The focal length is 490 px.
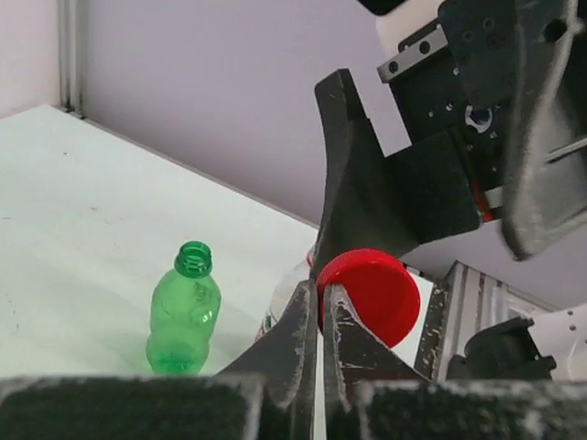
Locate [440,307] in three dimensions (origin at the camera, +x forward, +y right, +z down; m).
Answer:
(0.713, 0.222, 0.132)

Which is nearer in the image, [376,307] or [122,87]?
[376,307]

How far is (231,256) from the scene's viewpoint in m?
0.664

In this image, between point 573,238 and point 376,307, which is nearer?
point 376,307

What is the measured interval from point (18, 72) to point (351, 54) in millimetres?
517

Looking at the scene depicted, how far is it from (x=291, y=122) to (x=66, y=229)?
14.36 inches

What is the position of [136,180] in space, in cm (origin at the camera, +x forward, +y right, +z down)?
(74.5, -23.4, -5.8)

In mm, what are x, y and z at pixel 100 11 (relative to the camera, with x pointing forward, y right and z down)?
(819, -313, -338)

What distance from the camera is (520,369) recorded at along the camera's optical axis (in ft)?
1.407

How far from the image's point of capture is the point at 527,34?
167 millimetres

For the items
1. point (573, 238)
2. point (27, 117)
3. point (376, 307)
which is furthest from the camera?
point (27, 117)

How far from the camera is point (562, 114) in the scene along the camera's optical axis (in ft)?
0.548

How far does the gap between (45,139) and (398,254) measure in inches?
27.44

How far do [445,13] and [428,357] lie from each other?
50.6 centimetres

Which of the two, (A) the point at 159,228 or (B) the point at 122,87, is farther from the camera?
(B) the point at 122,87

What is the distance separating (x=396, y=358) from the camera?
0.089 meters

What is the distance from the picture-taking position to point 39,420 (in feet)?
0.110

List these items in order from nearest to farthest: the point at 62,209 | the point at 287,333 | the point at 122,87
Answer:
the point at 287,333
the point at 62,209
the point at 122,87

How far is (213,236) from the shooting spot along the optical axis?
688 millimetres

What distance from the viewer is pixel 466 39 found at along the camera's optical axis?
21.0 centimetres

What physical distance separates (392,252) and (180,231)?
0.489 metres

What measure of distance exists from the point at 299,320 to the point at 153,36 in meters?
0.795

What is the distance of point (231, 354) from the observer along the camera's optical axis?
1.760ft
